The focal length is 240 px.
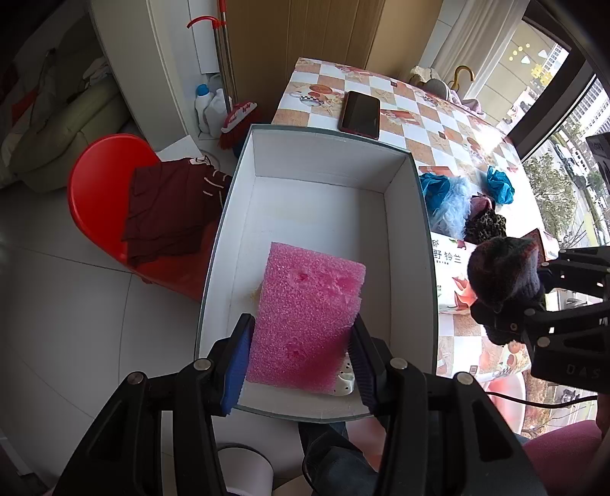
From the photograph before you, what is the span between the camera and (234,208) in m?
0.235

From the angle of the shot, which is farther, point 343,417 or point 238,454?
point 238,454

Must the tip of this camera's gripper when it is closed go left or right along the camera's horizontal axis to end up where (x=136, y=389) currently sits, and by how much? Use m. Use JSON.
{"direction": "left", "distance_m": 0.054}

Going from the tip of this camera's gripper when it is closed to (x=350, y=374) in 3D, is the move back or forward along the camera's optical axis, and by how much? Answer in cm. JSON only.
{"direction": "forward", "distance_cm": 7.5}

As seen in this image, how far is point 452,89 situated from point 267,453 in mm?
1530

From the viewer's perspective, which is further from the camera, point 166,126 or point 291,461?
point 166,126

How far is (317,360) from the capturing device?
0.331ft

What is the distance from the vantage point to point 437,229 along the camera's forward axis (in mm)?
319

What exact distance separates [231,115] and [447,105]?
80.0 cm

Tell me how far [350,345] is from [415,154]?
0.431 meters

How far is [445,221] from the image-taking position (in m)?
0.294

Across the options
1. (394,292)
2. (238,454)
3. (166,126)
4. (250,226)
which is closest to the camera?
(394,292)

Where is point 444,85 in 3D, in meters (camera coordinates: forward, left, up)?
(0.475, -0.459, 0.553)

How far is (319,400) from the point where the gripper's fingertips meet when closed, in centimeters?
11.7

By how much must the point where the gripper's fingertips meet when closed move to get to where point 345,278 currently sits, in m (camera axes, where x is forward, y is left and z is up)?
(-0.023, -0.022, 0.026)

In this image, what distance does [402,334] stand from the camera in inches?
9.39

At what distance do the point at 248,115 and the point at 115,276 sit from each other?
92.0 centimetres

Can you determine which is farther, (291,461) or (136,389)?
(291,461)

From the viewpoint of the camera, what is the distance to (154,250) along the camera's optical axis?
53.9 centimetres

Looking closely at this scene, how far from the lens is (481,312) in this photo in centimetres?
11.4

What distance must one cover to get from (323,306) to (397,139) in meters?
0.432

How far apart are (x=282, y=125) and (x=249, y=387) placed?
291 millimetres

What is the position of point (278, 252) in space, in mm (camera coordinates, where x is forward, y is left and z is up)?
(107, 9, 3)

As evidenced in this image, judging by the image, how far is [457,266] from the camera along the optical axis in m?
0.243

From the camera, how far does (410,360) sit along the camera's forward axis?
210 mm

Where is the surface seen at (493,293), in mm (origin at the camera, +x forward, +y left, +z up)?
(97, -108, -18)

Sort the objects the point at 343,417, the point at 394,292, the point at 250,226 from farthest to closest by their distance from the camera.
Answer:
1. the point at 250,226
2. the point at 394,292
3. the point at 343,417
